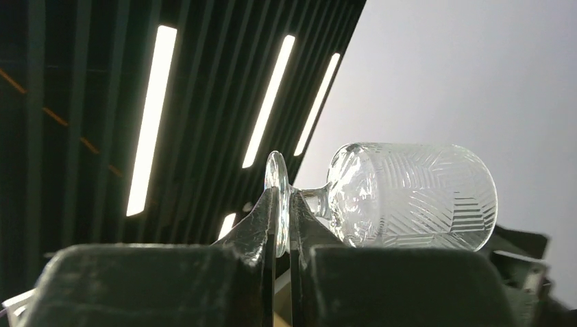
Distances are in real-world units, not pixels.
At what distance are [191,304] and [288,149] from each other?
343.2 centimetres

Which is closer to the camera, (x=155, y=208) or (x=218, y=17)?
(x=218, y=17)

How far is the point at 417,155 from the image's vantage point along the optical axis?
0.548ft

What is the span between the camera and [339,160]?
170 millimetres

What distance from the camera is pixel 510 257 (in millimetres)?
297

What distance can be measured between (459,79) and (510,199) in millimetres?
271

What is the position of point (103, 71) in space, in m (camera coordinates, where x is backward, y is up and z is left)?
(-1.426, 0.445, 0.897)

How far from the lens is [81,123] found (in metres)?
1.427

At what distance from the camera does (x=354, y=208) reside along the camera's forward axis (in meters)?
0.150

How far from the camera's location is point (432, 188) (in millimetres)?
151

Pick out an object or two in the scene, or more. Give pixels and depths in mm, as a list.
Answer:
- bowl (409, 197): 147 mm

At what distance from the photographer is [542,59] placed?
539 mm

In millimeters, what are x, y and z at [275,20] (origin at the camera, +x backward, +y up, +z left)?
(-2141, 1033, 97)

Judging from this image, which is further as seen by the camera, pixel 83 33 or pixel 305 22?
pixel 305 22

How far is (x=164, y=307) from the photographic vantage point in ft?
0.098

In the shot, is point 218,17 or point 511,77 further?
point 218,17

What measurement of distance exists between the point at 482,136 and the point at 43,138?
5.716 ft

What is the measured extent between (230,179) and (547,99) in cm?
253.1
